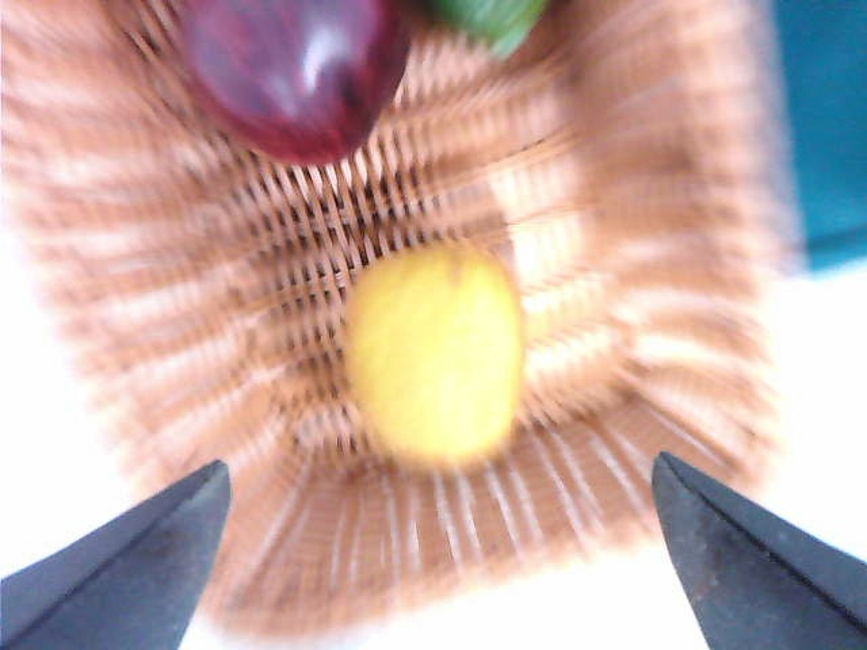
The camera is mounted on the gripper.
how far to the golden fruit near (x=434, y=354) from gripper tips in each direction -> Left by 0.4cm, then up by 0.1cm, then forward by 5.9cm.
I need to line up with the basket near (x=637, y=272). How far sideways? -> Right by 6.2cm.
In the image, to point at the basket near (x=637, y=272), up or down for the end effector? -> Up.
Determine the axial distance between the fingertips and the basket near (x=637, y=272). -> 8.8cm.
